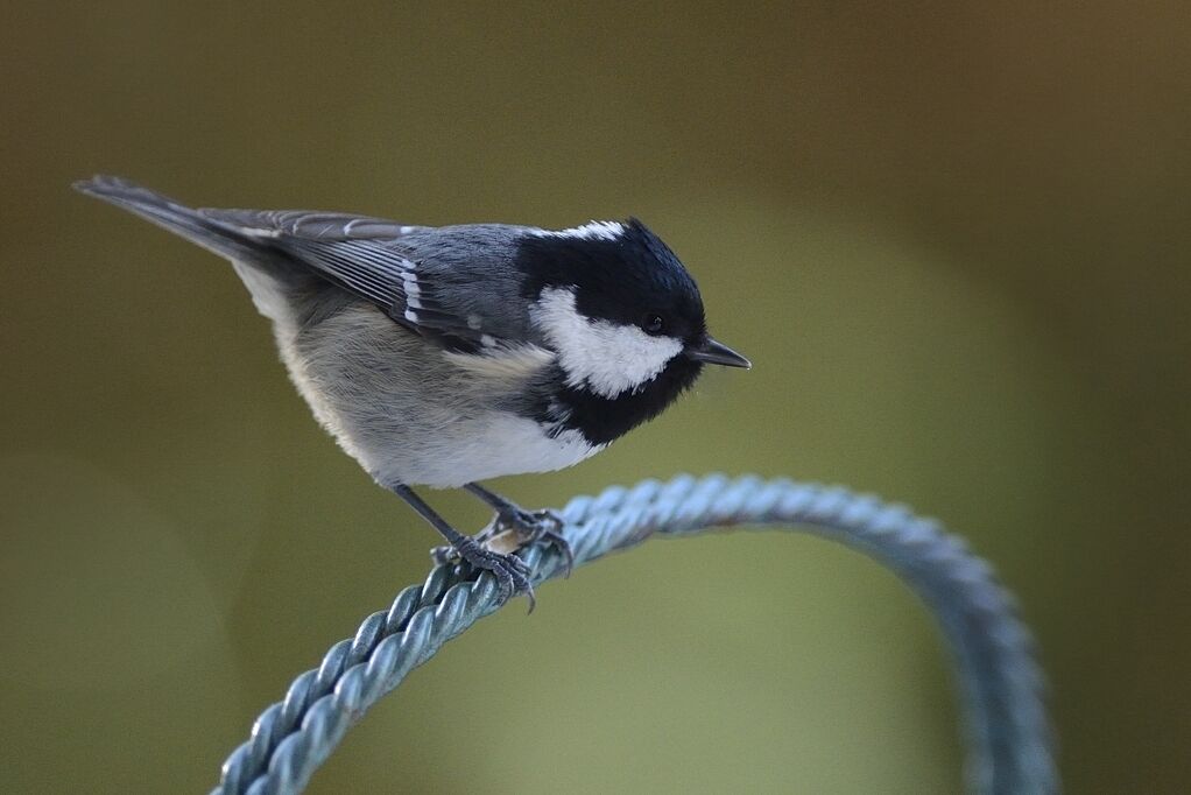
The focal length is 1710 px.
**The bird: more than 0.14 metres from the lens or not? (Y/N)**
Y

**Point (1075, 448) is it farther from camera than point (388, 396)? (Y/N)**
Y

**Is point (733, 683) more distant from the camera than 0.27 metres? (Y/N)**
Y

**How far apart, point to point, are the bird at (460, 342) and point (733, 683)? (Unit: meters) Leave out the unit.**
0.130

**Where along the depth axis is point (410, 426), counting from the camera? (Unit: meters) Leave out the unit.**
0.254

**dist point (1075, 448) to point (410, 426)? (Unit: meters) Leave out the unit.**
0.167

